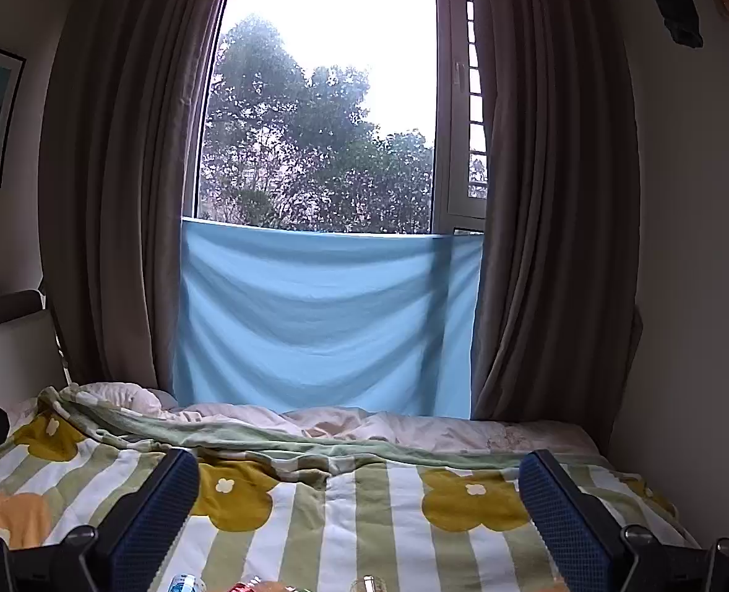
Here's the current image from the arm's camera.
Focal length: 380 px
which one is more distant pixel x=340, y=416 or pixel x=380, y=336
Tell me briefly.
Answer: Pixel x=380, y=336, I'd say.
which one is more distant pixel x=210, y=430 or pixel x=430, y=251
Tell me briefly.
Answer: Pixel x=430, y=251, I'd say.
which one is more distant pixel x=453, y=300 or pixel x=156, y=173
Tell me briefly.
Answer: Pixel x=453, y=300, I'd say.
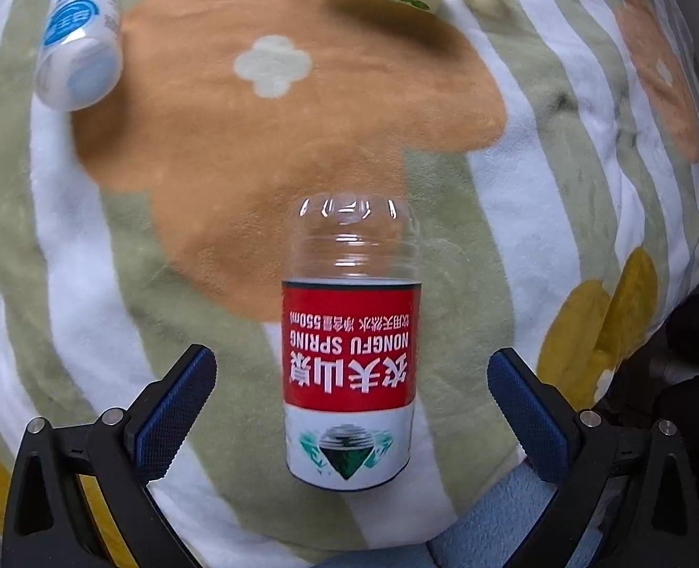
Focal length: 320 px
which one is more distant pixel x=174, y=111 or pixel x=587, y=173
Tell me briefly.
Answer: Pixel x=587, y=173, I'd say.
